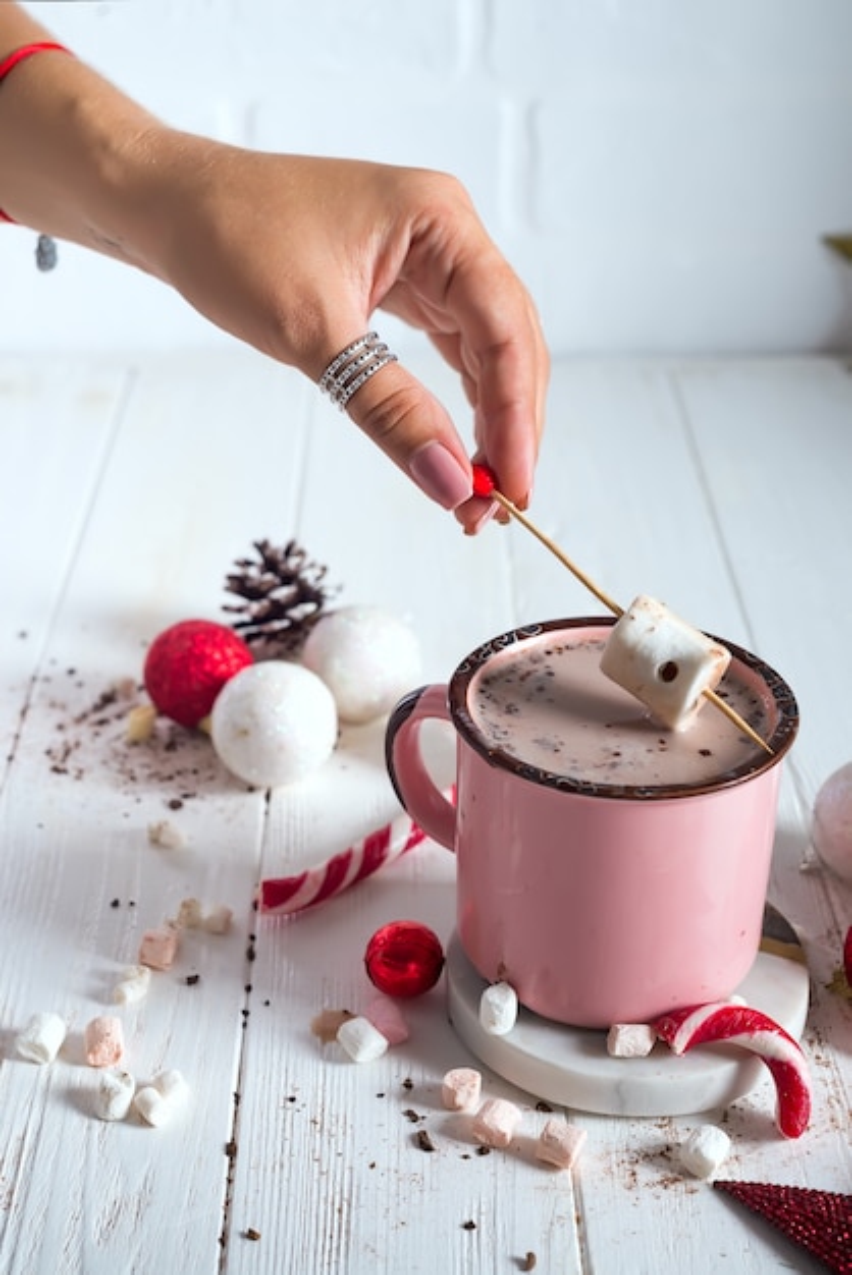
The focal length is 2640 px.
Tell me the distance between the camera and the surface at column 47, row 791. 82.3 centimeters.
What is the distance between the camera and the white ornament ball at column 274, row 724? 81.0 centimeters.
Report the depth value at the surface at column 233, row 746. 81.5 centimeters.
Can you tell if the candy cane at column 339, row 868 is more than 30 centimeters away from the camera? Yep.
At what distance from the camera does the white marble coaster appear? 67.7 centimeters.
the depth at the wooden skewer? 69.4 centimeters.
